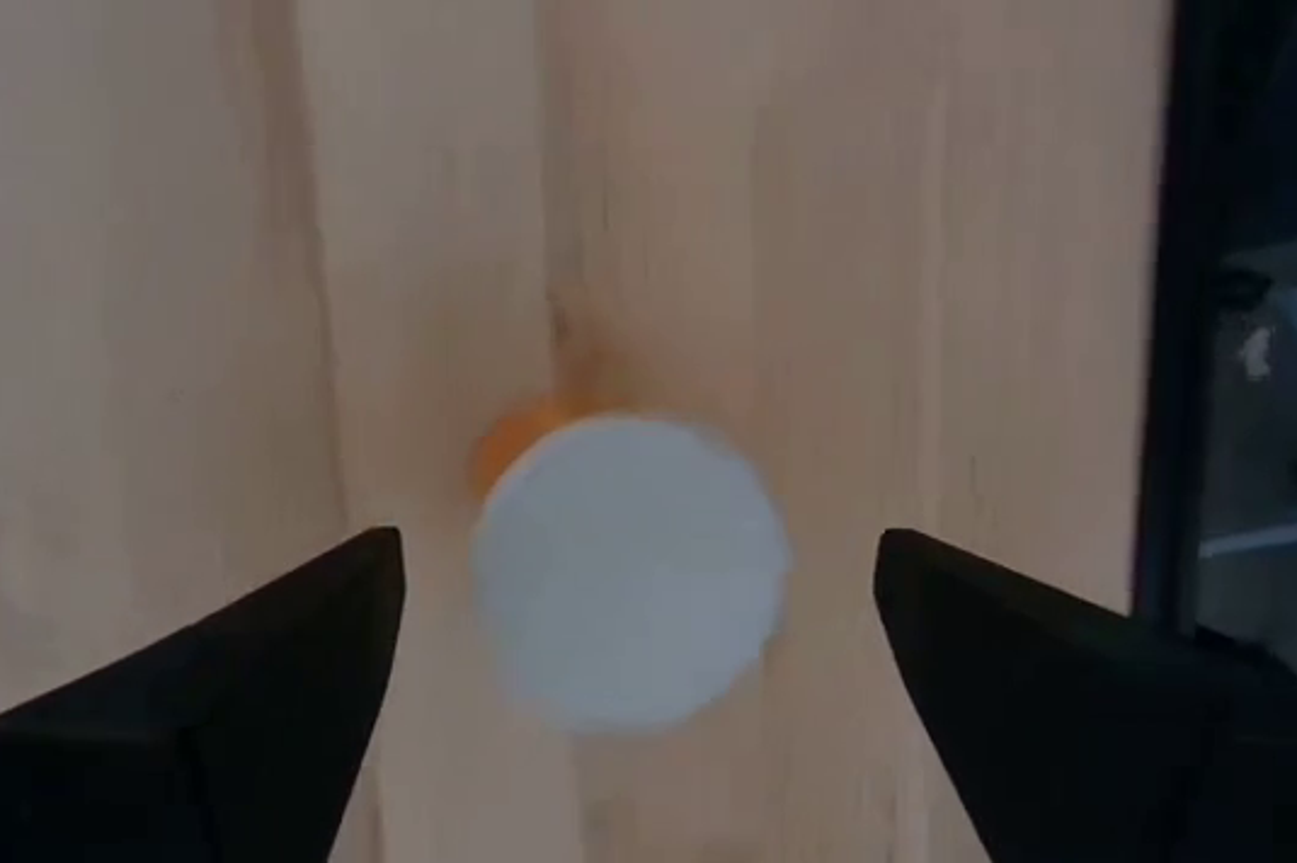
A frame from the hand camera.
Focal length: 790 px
Grasp planning: width of the white cap at (631, 626) in cm? No need to be exact. Leave out the unit. 5
Estimate depth: the white cap at (631, 626). Answer in cm. No need to be exact. Leave out the unit. 11
